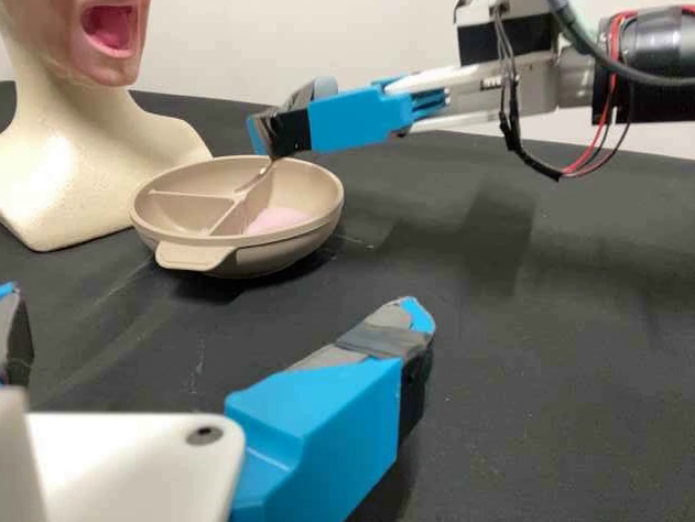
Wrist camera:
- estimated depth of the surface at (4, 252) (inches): 16.5
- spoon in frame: true
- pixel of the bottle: not visible
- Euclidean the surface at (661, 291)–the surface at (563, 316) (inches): 3.3
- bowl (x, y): (271, 253)
